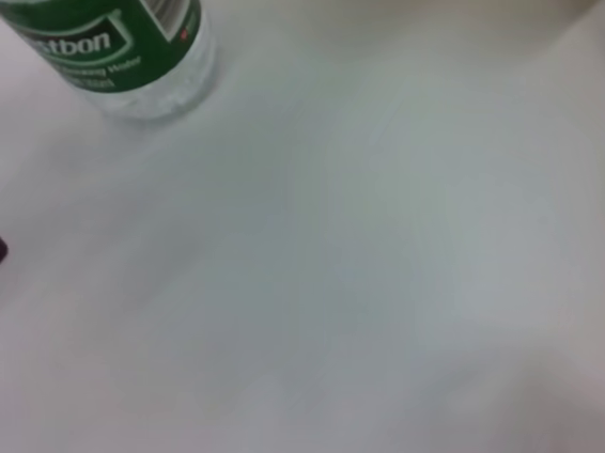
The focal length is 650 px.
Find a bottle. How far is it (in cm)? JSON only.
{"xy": [110, 12], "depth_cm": 19.4}
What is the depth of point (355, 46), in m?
0.259
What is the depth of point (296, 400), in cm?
21.6
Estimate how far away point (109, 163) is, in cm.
25.2
